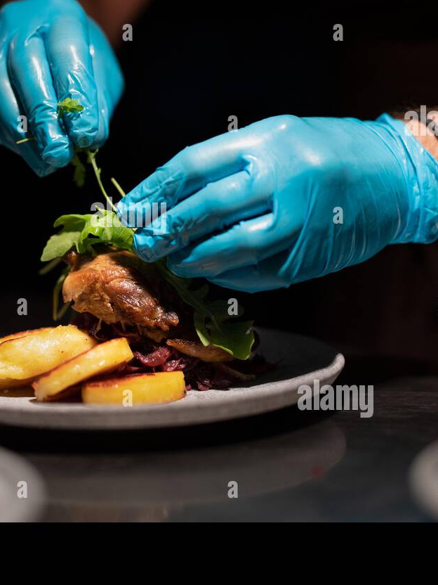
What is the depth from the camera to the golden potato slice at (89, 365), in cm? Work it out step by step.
Edges: (33, 391), (129, 346)
True span across the view ≈ 5.8 cm
Apparent span = √((129 − 33)² + (391 − 346)²) = 106 px
Focal length ≈ 1180 px
Distance = focal length × true span ÷ apparent span = 1180 × 5.8 ÷ 106 = 64.6 cm
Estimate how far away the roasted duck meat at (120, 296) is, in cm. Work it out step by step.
Edges: (66, 276), (180, 323)
True span across the view ≈ 7.3 cm
Apparent span = √((180 − 66)² + (323 − 276)²) = 123 px
Distance = focal length × true span ÷ apparent span = 1180 × 7.3 ÷ 123 = 70.0 cm
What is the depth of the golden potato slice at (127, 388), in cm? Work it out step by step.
Edges: (81, 395), (185, 385)
True span across the view ≈ 5.6 cm
Apparent span = √((185 − 81)² + (395 − 385)²) = 104 px
Distance = focal length × true span ÷ apparent span = 1180 × 5.6 ÷ 104 = 63.5 cm
